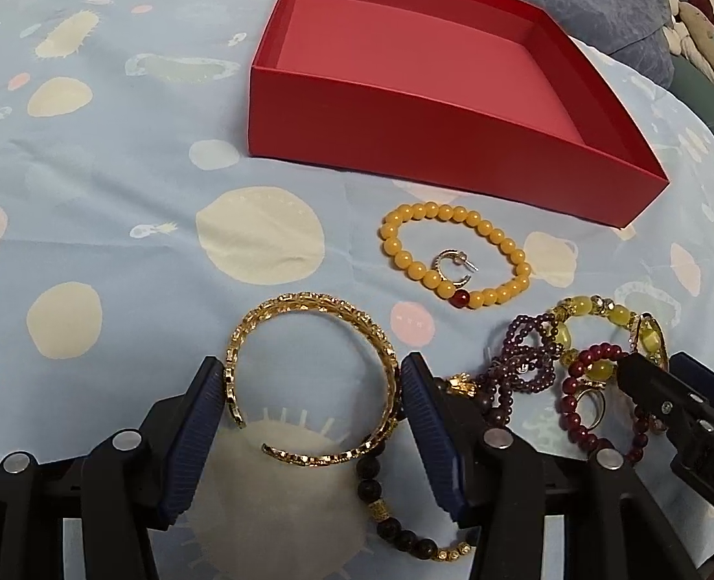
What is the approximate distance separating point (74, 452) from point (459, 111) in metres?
0.198

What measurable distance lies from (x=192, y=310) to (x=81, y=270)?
2.05 inches

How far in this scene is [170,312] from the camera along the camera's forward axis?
0.135m

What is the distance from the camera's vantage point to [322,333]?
146 mm

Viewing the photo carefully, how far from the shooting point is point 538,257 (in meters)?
0.190

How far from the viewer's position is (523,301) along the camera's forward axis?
0.175 meters

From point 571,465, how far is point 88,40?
1.163ft

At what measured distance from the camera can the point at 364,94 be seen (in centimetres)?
14.6

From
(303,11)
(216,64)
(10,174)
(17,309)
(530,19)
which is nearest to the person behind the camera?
(17,309)

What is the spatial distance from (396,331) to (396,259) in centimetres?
3.1

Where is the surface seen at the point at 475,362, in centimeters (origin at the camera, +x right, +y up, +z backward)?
(4.8, -2.9, -15.5)

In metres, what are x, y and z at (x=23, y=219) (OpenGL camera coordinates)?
(-0.152, 0.029, -0.133)

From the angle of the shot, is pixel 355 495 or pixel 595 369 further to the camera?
pixel 595 369

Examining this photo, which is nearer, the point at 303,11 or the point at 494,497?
the point at 494,497

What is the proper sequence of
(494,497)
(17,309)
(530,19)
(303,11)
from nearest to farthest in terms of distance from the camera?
(494,497) → (17,309) → (303,11) → (530,19)

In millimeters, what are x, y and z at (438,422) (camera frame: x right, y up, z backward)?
(19, -31, -88)

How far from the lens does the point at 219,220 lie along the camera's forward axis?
15.7cm

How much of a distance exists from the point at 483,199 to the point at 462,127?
49 mm

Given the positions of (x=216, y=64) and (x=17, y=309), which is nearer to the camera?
(x=17, y=309)

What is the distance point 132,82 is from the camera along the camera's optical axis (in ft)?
0.609

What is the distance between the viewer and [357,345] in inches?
5.80

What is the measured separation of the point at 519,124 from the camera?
157 mm

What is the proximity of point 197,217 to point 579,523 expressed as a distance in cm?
16.6
